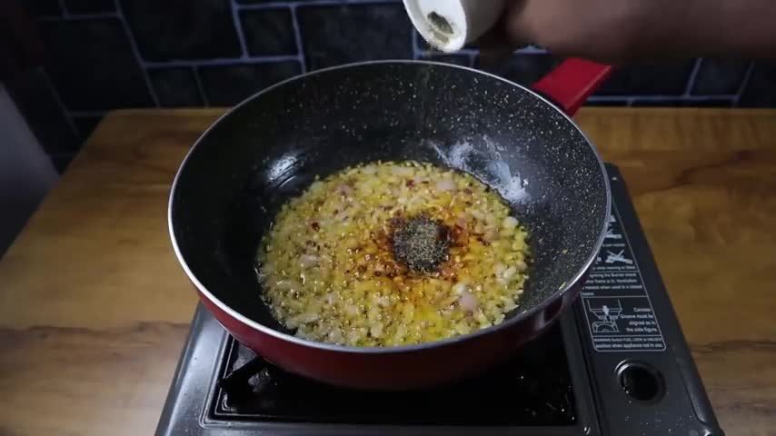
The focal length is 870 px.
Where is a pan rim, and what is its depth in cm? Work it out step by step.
Location: (414, 346)
Endpoints: (171, 233), (607, 219)
Apparent size = √((607 - 171)² + (233 - 219)²) = 436 px
Physical size ≈ 24.1 cm
Depth = focal length × physical size / apparent size = 870 × 24.1 / 436 = 48.1 cm
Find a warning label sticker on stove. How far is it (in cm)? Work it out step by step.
Location: (620, 297)
Endpoints: (612, 204), (629, 350)
Apparent size = √((629 - 612)² + (350 - 204)²) = 147 px
Physical size ≈ 9.8 cm
Depth = focal length × physical size / apparent size = 870 × 9.8 / 147 = 58.0 cm
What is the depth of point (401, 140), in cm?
72.3
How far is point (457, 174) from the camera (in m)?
0.705
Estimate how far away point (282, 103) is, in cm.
68.5
